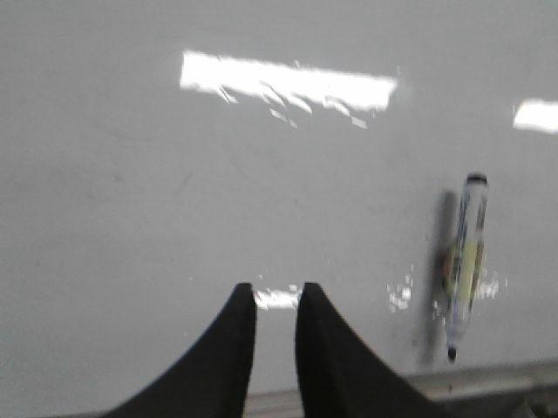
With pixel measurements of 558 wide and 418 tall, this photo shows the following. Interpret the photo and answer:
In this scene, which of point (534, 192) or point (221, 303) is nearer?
point (221, 303)

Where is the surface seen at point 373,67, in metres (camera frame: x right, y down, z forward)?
(0.061, -0.081, 0.280)

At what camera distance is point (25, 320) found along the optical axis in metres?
0.209

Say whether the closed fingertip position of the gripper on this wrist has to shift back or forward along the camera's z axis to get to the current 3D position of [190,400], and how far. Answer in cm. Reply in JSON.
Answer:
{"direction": "back", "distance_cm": 5.2}

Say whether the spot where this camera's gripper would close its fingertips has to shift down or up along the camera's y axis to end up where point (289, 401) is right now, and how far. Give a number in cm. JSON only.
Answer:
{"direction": "down", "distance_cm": 8.6}

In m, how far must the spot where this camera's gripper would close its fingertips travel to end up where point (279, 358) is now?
0.142

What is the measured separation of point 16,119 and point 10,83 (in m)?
0.018

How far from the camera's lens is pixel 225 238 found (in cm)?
23.9

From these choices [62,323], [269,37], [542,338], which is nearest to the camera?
[62,323]

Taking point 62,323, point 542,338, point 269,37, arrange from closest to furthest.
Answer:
point 62,323 < point 269,37 < point 542,338

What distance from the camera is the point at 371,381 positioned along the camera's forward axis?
0.071 metres

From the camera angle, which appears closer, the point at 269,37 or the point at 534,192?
the point at 269,37

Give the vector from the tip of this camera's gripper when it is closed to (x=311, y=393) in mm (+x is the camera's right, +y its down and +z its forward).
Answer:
(7, 8, -27)

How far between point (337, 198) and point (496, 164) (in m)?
0.129

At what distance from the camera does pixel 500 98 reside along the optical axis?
315mm

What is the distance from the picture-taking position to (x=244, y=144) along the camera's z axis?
247 mm

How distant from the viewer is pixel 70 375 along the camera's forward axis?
211mm

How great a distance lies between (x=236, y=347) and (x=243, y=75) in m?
0.195

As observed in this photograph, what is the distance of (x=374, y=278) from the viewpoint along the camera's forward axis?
26.8 cm

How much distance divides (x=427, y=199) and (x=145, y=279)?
0.603 ft

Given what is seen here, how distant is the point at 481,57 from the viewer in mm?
312

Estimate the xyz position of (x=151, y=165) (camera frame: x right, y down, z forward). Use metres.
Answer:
(-0.068, -0.014, 0.228)

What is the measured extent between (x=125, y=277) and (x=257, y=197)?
8.2 centimetres

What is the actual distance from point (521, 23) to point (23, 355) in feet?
1.275

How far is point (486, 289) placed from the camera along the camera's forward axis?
0.972 feet

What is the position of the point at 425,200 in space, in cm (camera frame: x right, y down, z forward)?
(9.7, 0.6, 28.6)

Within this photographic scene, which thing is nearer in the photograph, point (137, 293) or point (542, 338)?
point (137, 293)
